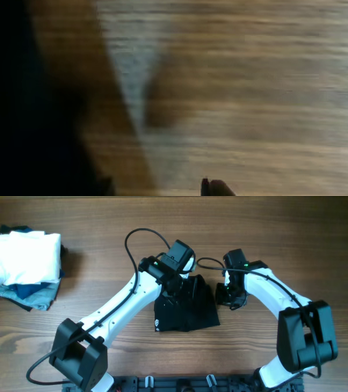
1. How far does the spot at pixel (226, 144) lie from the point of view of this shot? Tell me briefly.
Close to 11.2 cm.
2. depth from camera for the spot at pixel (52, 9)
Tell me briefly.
Somewhere near 9.6 cm.
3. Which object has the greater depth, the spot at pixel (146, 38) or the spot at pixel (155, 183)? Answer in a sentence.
The spot at pixel (155, 183) sits farther back.
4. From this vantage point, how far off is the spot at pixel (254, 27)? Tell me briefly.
Depth: 9.1 cm.
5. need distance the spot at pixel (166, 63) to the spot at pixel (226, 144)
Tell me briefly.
About 3.1 cm.
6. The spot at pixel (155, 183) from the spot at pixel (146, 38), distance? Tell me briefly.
approx 5.1 cm
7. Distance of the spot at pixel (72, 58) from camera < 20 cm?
Yes
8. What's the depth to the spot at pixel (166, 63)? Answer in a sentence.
It's about 10.0 cm away.
